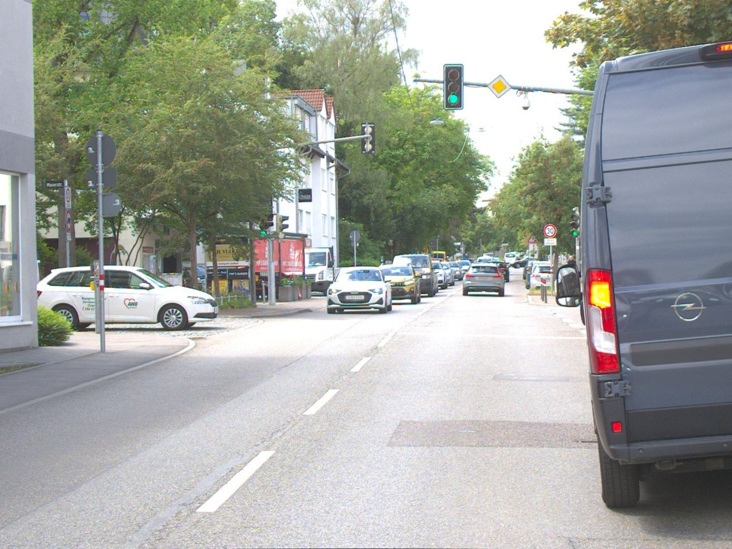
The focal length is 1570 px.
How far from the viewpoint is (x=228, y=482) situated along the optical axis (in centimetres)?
1114

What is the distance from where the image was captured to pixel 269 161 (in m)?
43.7

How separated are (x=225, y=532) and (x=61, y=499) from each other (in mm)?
2138

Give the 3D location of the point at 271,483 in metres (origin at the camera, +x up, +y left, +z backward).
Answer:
(-1.48, 0.67, -11.18)

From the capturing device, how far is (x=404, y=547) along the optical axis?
340 inches

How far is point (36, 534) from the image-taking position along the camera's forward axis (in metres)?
9.35

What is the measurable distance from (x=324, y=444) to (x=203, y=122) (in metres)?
31.1

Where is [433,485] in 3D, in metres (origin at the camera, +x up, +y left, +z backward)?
(-1.47, -0.47, -10.99)

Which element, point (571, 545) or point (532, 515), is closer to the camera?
point (571, 545)

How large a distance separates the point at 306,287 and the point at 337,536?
53.2 metres

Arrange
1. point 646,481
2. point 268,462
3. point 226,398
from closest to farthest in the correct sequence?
point 646,481 < point 268,462 < point 226,398

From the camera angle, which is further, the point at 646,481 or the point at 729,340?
the point at 646,481

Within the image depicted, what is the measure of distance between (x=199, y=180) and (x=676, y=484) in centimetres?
3478

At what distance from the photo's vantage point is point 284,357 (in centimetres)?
2568

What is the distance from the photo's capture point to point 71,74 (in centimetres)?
4370

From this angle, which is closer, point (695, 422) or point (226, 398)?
point (695, 422)

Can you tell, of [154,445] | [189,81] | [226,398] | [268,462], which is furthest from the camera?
[189,81]

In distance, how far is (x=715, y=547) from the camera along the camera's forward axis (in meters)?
8.73

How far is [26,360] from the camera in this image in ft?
81.2

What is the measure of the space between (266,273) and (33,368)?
36233mm

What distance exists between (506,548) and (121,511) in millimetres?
2707

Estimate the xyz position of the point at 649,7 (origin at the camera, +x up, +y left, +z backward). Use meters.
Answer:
(3.22, -3.44, -19.05)

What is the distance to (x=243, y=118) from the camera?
4577 centimetres
